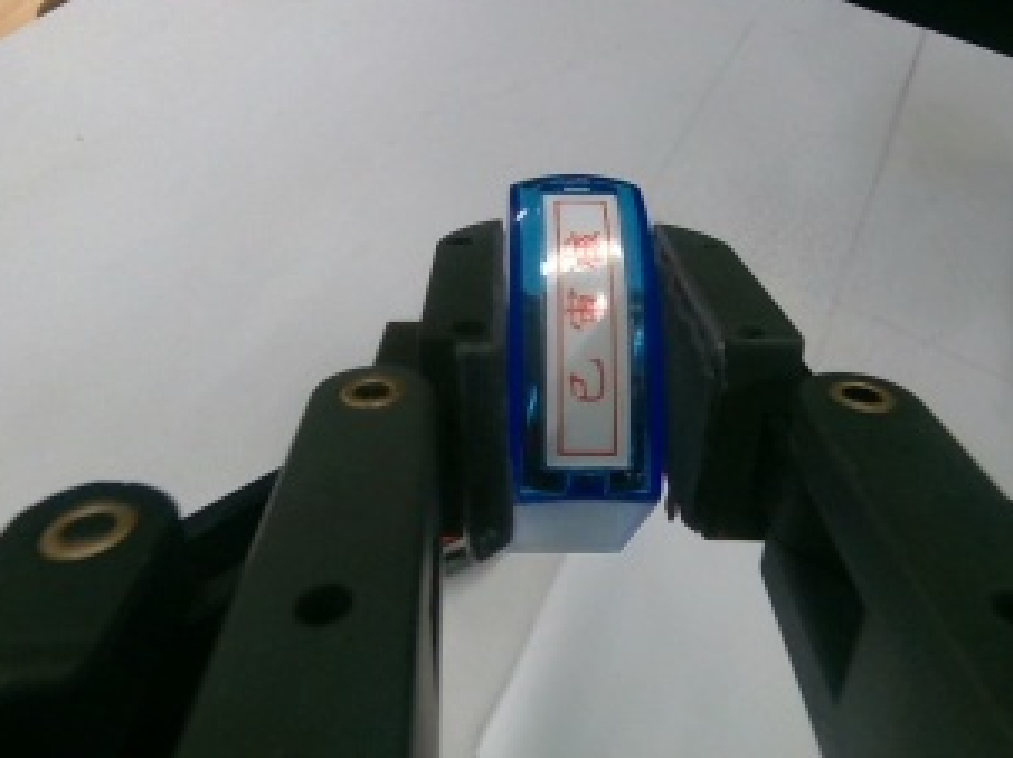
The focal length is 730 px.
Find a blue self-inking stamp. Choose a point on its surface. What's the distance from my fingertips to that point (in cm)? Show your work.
Where the fingertips would meet: at (558, 324), depth ≈ 10.8 cm
Blue self-inking stamp: at (581, 303), depth ≈ 9.5 cm
Forward = object depth - fingertip depth = 9.5 - 10.8 = -1.3 cm
Right of the fingertips ≈ 0.2 cm
Down from the fingertips ≈ -0.2 cm
Total distance = sqrt(forward^2 + right^2 + down^2) = sqrt((-1.3)^2 + 0.2^2 + (-0.2)^2) = 1.3 cm
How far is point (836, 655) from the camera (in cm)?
7.1
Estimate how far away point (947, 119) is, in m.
0.386
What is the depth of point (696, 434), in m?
0.089
